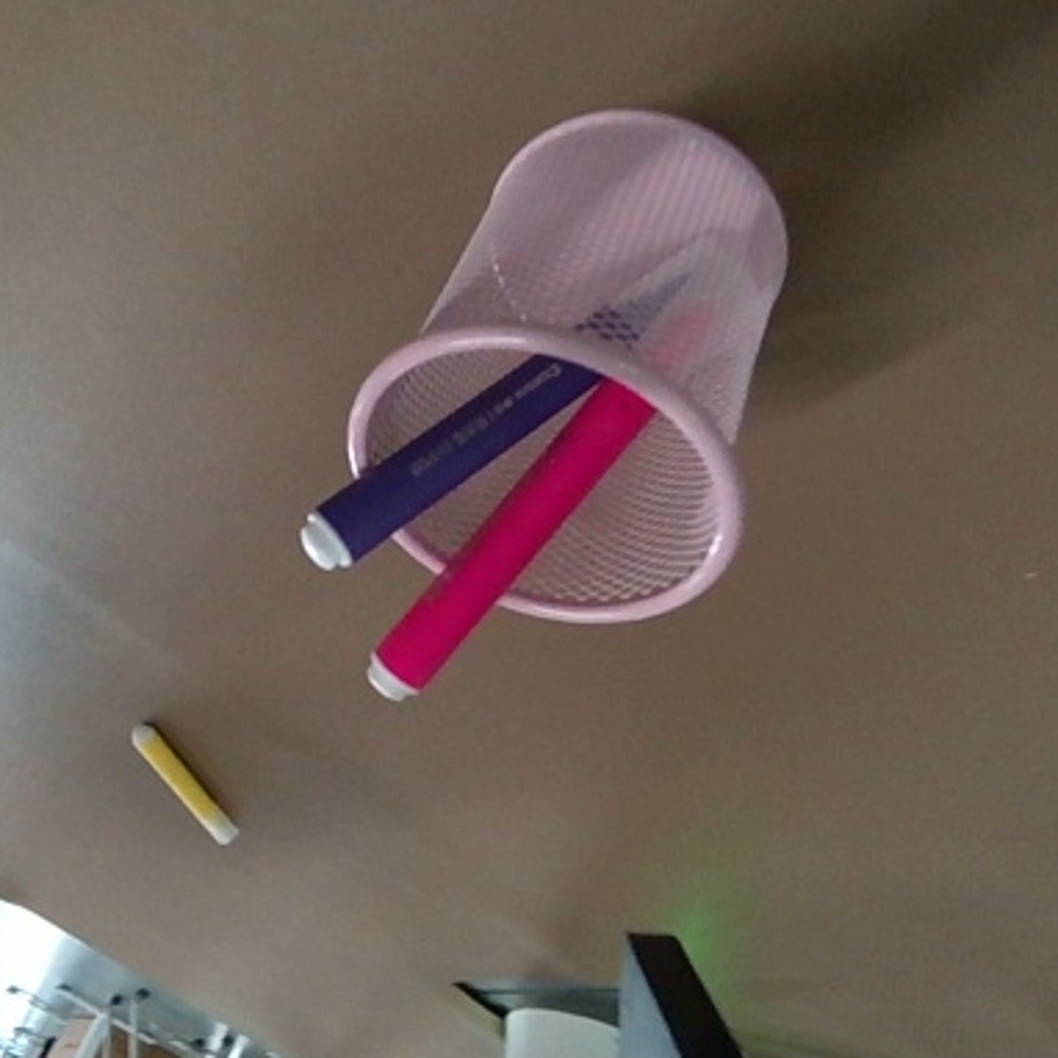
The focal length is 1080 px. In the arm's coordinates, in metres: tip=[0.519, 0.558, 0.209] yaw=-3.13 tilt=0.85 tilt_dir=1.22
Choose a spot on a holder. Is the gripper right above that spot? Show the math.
Holder: at (663, 234)
Going straight down, the gripper lands at: (566, 383)
Offset right in the image ≈ 0.010 m
Offset up in the image ≈ 0.019 m
Image right, in the arm's axes = (cos(yaw), sin(yaw)) = (cos(-3.13), sin(-3.13)) = (-1.000, -0.012)
Image up, in the arm's axes = (-sin(yaw), cos(yaw)) = (0.012, -1.000)
Move = offset right × image right + offset up × image up = 0.010 × (-1.000, -0.012) + 0.019 × (0.012, -1.000) = (-0.010, -0.019) m
Goal = tip + move = (0.519, 0.558) + (-0.010, -0.019) = (0.509, 0.539) m
Distance to move = √((-0.010)² + (-0.019)²) = 0.021 m
Lined up (within 0.02 m)? 0.021 ≥ 0.02, so no
